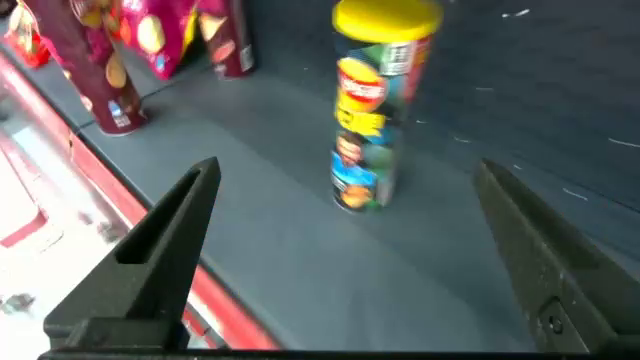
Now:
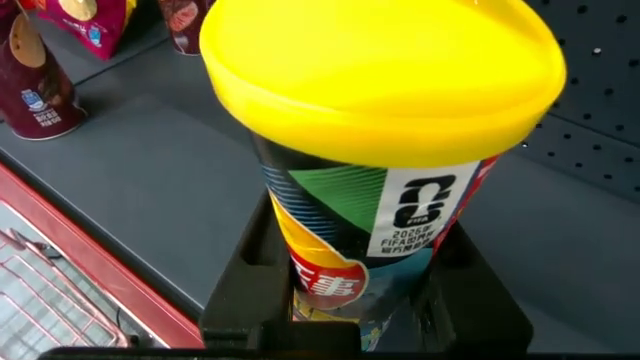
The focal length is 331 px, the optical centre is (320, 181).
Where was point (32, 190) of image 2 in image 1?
[107, 170]
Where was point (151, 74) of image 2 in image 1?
[196, 92]
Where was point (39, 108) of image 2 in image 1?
[118, 114]
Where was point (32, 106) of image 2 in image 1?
[113, 112]
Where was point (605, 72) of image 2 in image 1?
[526, 107]
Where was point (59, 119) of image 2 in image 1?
[129, 122]
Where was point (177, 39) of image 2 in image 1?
[218, 66]
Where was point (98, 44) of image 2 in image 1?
[162, 69]
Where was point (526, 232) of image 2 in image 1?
[461, 231]
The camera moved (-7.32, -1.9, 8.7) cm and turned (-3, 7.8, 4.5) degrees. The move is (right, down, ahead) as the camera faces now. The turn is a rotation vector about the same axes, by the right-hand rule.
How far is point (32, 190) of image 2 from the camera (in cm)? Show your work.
Same point in image 1: (107, 170)
Lens distortion: small
With the camera's turn undone = (107, 170) rotated by (3, -7.8, -4.5) degrees = (35, 171)
Parallax in y = 171 - 190 = -19 px
Pixels from centre = 171 - 181 = -10 px
Depth = (focal length × move down - pixels from centre × move ahead) / parallax = (331 × (-1.9) - (-10) × 8.7) / (-19) = (-628.9 - (-87)) / (-19) = -541.9 / (-19) = 28.5 cm
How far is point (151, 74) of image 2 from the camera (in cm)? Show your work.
Same point in image 1: (196, 92)
Lens distortion: small
With the camera's turn undone = (196, 92) rotated by (3, -7.8, -4.5) degrees = (131, 79)
Parallax in x = 131 - 151 = -20 px
Pixels from centre = 131 - 320 = -189 px
Depth = (focal length × move right - pixels from centre × move ahead) / parallax = (331 × (-7.32) - (-189) × 8.7) / (-20) = (-2422.92 - (-1644.3)) / (-20) = -778.62 / (-20) = 38.9 cm
